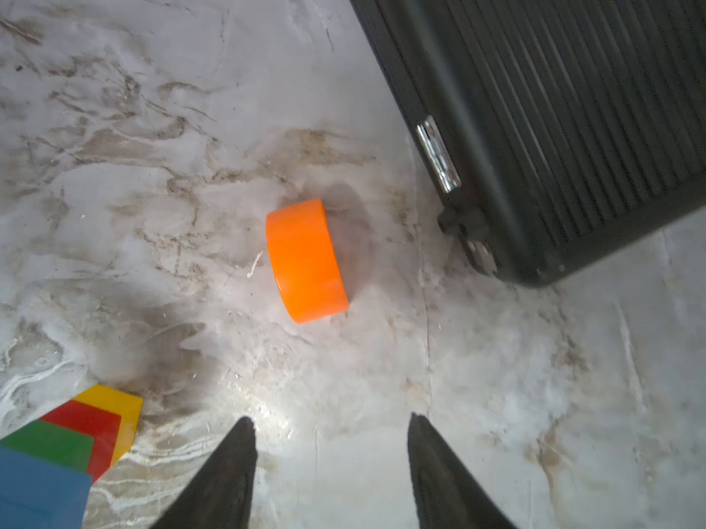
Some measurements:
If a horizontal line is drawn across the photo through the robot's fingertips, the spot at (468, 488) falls below it.
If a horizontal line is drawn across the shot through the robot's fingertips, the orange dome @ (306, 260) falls above it.
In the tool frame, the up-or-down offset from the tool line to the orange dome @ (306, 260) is 2.3 centimeters up.
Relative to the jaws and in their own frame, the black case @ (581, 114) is 9.4 centimeters to the right, 8.4 centimeters up and 6.4 centimeters forward.
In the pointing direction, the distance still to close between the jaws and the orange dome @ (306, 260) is 6.9 centimeters.
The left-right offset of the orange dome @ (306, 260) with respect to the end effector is 1.5 centimeters to the left.
